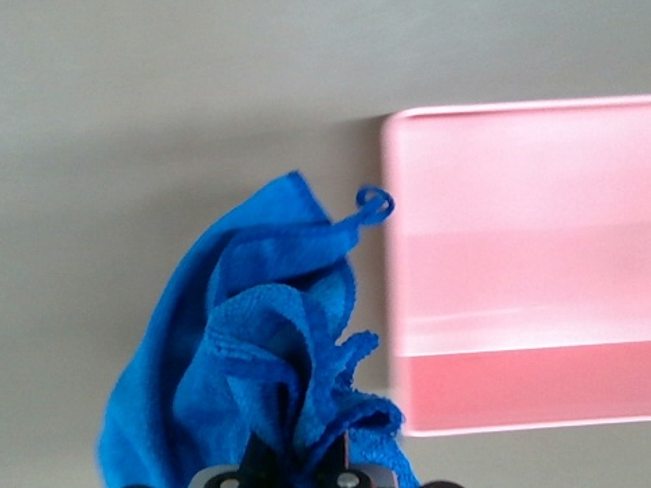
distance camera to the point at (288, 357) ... 143 millimetres.
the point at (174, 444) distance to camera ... 160 millimetres.
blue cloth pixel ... (238, 329)
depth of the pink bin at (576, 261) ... 432 millimetres.
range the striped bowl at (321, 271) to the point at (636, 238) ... Striped bowl not found.
